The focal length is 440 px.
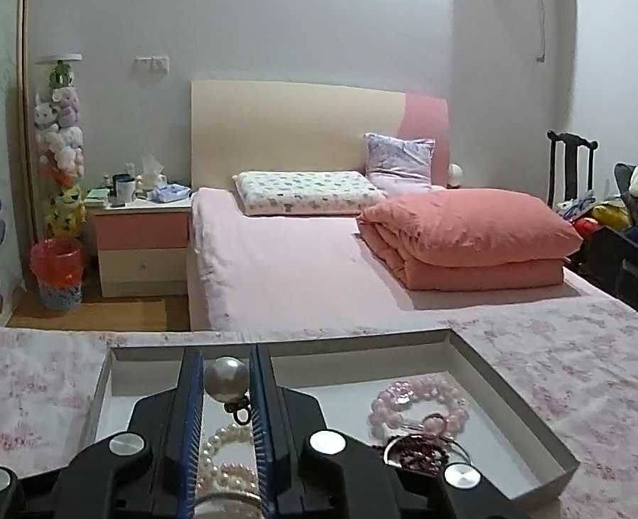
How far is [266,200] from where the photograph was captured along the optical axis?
184.8cm

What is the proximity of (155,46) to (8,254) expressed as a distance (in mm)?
1268

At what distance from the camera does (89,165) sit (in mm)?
1997

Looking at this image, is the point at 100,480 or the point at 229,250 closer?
the point at 100,480

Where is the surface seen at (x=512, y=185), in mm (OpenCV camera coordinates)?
(1386, -501, 2860)

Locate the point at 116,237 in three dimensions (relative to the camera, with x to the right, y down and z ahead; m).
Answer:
(-0.923, -0.099, 1.859)

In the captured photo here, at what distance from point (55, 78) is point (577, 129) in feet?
10.873

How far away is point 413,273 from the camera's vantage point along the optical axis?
1.332 m

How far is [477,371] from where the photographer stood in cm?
38.3

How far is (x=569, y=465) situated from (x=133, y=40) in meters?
2.302

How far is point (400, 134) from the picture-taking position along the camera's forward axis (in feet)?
7.824

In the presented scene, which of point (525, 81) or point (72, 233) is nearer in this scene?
point (72, 233)

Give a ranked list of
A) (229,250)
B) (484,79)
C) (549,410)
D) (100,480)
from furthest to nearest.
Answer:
(484,79) → (229,250) → (549,410) → (100,480)

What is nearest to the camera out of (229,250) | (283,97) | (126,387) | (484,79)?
(126,387)

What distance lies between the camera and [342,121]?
2270 mm

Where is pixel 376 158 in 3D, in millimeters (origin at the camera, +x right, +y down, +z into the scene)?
(320, -532, 2293)

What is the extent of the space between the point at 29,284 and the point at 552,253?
2.339 meters

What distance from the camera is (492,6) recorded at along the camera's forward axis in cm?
239.9

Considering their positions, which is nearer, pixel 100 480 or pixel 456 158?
pixel 100 480

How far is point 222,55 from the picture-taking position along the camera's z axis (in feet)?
6.677

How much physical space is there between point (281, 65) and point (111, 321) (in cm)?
153.5

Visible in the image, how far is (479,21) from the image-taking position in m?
2.401

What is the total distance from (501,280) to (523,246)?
0.435ft
